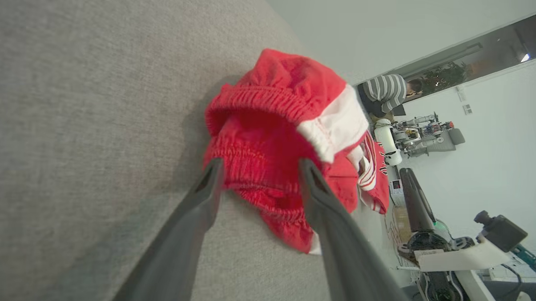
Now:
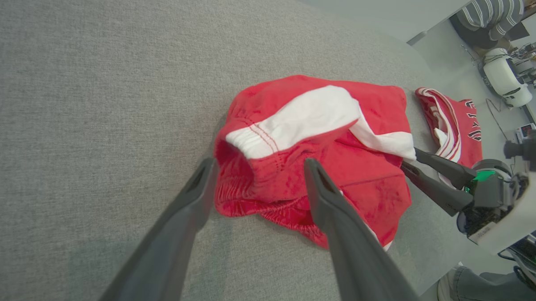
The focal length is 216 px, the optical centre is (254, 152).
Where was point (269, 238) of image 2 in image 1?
[235, 223]
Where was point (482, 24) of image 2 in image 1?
[378, 98]
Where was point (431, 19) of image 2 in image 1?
[353, 79]
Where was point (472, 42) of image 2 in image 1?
[369, 109]
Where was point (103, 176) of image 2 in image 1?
[20, 69]
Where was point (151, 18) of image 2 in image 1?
out of view
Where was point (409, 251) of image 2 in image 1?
hidden
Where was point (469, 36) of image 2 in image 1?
[369, 104]
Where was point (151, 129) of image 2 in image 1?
[115, 40]
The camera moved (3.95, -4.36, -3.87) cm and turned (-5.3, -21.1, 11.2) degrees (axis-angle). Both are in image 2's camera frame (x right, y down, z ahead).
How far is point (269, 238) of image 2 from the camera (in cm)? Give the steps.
Match in image 1: (235, 223)
Lens distortion: small
Without the rotation = (235, 223) rotated by (5.3, 21.1, -11.2) degrees = (328, 199)
Shift in x = 328 - 269 = 59 px
Pixels from centre = 328 - 254 = 74 px
Depth = (focal length * move right - pixels from centre * move ahead) / shift = (216 * 3.95 - 74 * (-3.87)) / 59 = (853.2 - (-286.38)) / 59 = 1139.58 / 59 = 19.3 cm
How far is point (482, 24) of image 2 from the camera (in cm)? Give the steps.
Match in image 1: (378, 98)
Lens distortion: too large to triangulate
Depth ~ 209.5 cm
